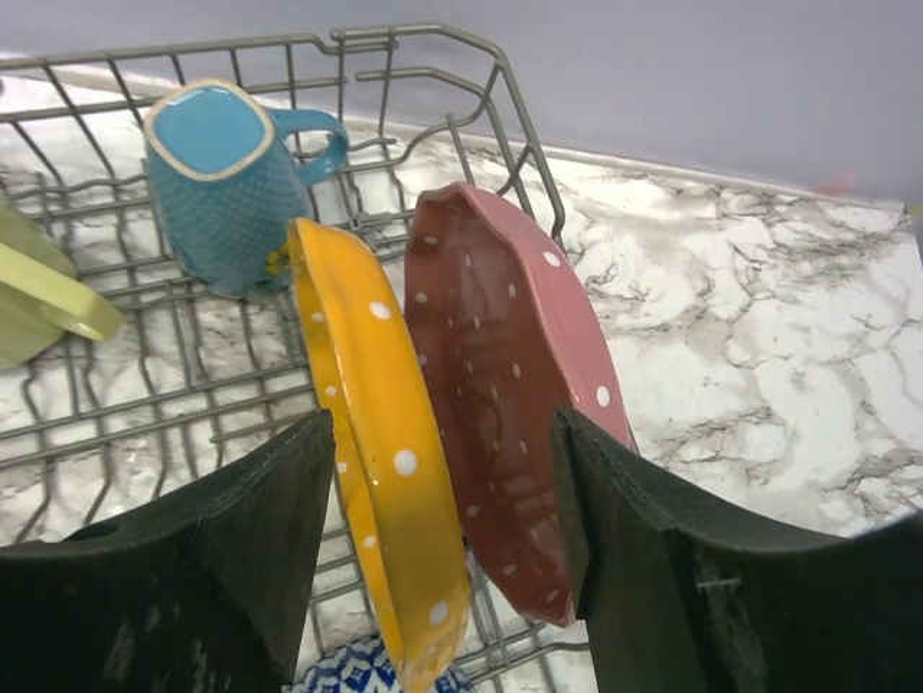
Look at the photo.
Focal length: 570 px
When the pink plate at pixel (501, 318) and the yellow plate at pixel (395, 484) are compared, the object farther from the robot's fingertips is the pink plate.
direction to move the pink plate at pixel (501, 318) to reach the blue-white bowl at pixel (356, 667), left or right: left
Pushing the yellow plate at pixel (395, 484) to the blue-white bowl at pixel (356, 667) moves it, in depth from the camera, farther
Vertical direction of the blue-white bowl at pixel (356, 667) from the pink plate at pixel (501, 318) in the frame: down
